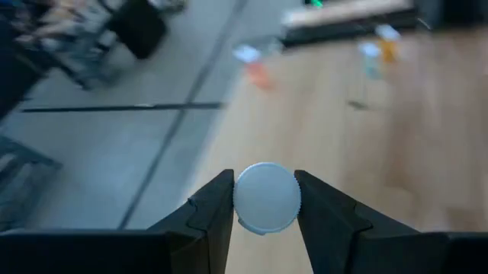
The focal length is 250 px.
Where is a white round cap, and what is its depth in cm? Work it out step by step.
Pixel: (267, 189)
Edge pixels: (261, 163), (272, 231)
Span in the image = sqrt((272 - 261)**2 + (231 - 163)**2) = 69 px
True span ~ 2.5 cm
Depth = focal length * true span / span in the image = 250 * 2.5 / 69 = 9.1 cm
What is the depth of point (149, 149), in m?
2.083
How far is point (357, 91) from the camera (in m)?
0.502
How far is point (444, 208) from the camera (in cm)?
33.3
